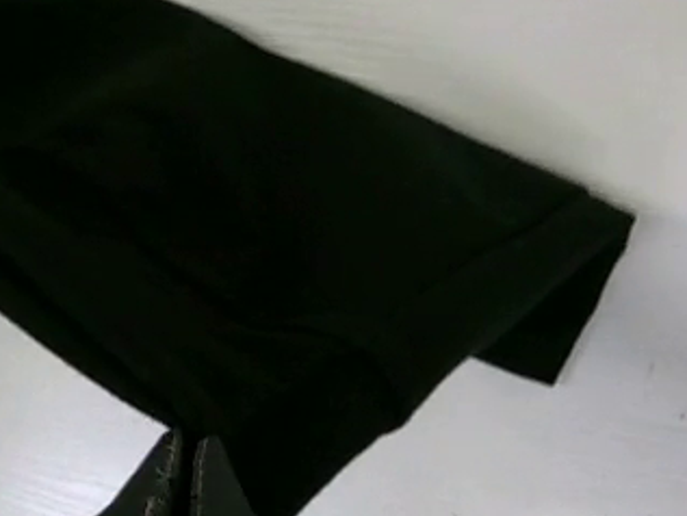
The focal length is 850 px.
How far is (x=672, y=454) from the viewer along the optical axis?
1.268ft

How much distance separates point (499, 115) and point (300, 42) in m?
0.098

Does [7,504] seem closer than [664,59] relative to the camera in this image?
No

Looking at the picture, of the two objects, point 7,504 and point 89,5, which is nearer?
point 89,5

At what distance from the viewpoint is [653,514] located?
0.388 metres

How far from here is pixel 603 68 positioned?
38.9 centimetres

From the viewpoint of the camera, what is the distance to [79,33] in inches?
15.10

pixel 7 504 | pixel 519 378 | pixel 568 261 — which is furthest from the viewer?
pixel 7 504

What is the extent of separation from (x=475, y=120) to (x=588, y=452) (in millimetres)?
157

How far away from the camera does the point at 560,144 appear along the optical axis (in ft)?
1.288

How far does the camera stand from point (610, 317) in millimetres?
390

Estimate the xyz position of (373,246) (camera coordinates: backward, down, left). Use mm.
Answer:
(-373, -4, -12)

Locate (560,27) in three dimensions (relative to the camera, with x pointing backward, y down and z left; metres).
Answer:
(-0.392, -0.098, -0.091)

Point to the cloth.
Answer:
(161, 198)

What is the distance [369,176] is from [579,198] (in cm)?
9.0

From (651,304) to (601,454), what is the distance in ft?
0.228

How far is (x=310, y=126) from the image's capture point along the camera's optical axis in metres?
0.397

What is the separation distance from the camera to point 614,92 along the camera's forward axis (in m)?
0.388
